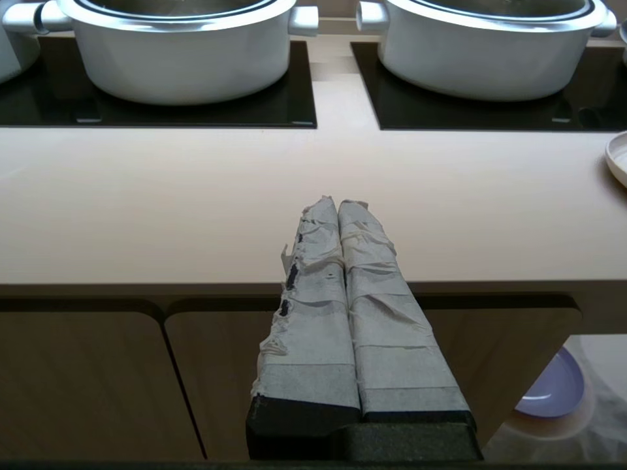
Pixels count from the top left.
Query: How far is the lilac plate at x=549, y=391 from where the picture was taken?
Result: about 74.3cm
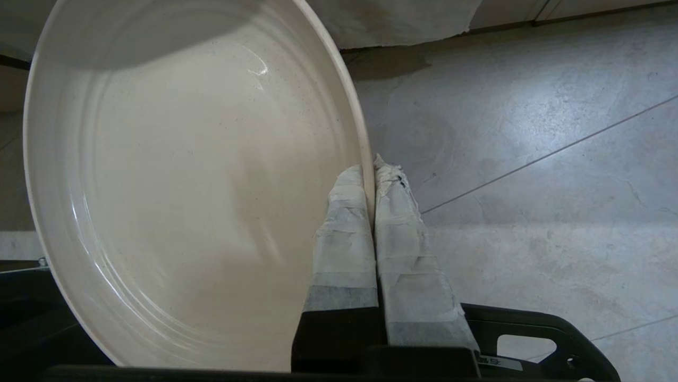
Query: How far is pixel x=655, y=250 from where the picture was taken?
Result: about 55.7cm
